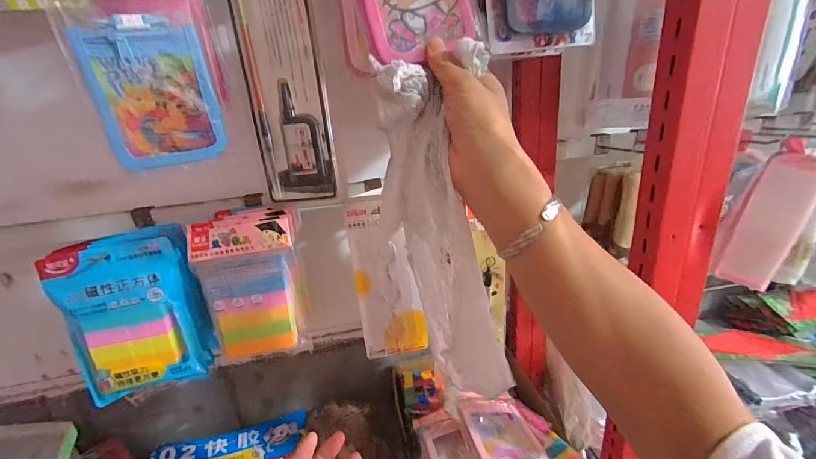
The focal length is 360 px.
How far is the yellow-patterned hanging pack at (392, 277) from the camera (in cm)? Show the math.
Opposite edges: (370, 196), (399, 354)
Physical size ~ 21.5 cm
Size in the image = sqrt((399 - 370)**2 + (354 - 196)**2) = 161 px
Depth = focal length * physical size / size in the image = 360 * 21.5 / 161 = 48.1 cm
